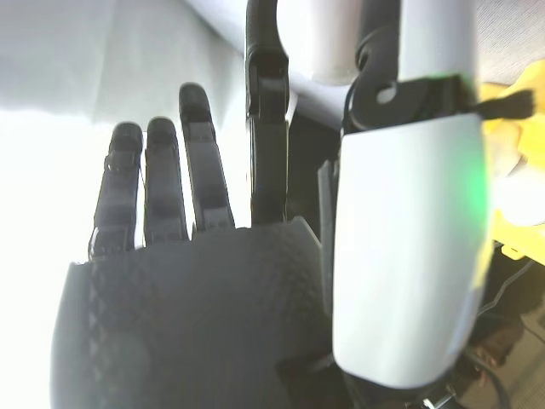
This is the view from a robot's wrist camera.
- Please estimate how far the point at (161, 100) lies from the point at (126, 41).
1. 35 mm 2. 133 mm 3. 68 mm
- 3
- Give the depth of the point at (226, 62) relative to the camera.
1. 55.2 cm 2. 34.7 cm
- 2
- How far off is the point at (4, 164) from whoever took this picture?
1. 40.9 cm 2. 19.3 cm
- 2
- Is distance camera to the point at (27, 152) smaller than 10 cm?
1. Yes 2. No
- 2
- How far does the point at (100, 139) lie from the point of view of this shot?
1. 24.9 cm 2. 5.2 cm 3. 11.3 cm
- 1
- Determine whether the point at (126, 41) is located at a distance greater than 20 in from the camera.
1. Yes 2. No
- 2
